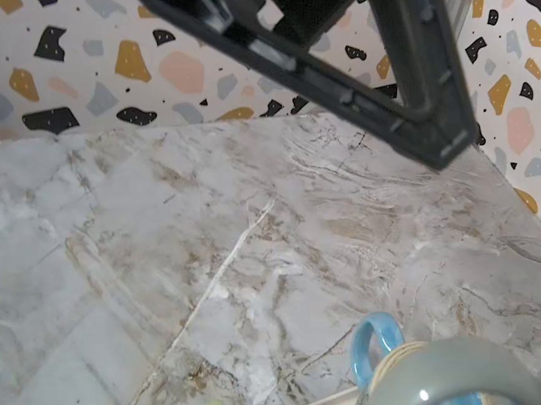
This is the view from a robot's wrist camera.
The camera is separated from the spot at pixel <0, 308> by 41.4 centimetres.
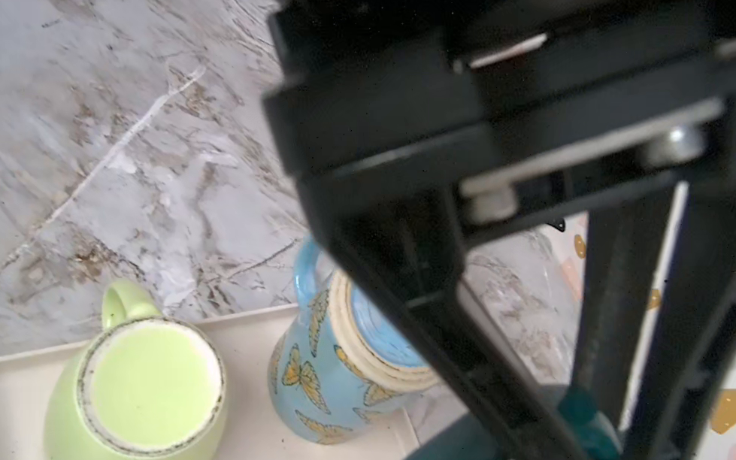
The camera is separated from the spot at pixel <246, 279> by 38.4 centimetres.
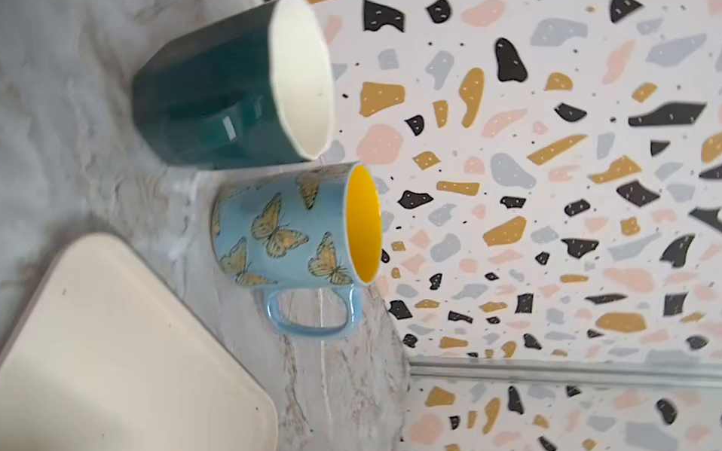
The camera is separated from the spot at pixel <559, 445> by 86.6 centimetres.
